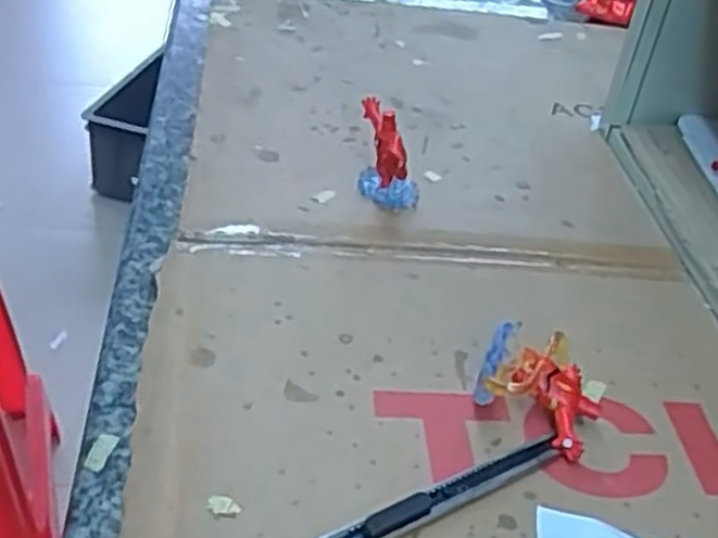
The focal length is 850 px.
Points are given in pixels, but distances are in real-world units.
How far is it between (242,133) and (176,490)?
0.27 m

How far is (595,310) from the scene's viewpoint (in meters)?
0.42

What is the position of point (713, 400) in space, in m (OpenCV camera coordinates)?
(0.160, 0.060, 0.390)

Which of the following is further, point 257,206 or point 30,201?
point 30,201

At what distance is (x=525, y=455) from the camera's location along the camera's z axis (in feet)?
1.12

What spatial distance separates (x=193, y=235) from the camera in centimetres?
42.7

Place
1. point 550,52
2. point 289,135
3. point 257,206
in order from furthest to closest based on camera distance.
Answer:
point 550,52 → point 289,135 → point 257,206

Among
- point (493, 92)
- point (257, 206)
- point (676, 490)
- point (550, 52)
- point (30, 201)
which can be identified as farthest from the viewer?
point (30, 201)

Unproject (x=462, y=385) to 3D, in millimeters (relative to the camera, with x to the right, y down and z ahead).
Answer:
(45, 51, 375)

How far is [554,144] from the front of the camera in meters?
0.57

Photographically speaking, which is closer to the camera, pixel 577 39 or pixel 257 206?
pixel 257 206

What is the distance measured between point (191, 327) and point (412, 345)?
9.9cm

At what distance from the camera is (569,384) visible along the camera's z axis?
1.172ft

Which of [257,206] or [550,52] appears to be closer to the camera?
[257,206]

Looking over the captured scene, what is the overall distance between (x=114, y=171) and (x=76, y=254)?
217 millimetres

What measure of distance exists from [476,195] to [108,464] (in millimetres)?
264

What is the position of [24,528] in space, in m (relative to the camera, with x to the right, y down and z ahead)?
(-0.362, 0.281, 0.916)

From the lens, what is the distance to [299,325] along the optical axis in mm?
389

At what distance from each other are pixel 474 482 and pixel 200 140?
289mm

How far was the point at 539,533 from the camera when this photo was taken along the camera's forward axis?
0.32 m

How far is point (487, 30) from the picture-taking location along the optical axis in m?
0.71

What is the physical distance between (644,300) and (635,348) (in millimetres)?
42

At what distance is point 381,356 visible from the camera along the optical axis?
0.38m
